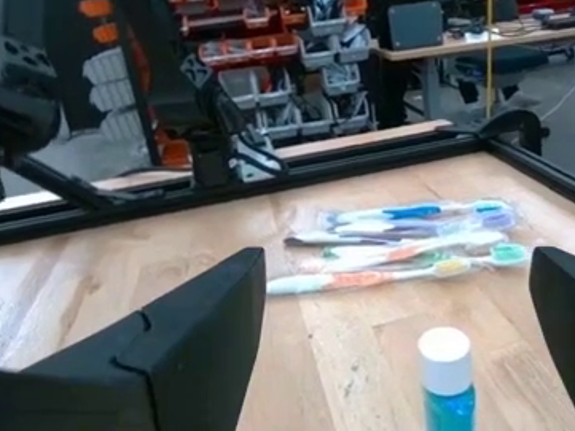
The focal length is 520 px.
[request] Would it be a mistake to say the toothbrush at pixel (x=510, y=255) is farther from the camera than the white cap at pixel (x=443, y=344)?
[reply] no
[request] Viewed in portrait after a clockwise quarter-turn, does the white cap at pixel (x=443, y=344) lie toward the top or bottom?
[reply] bottom
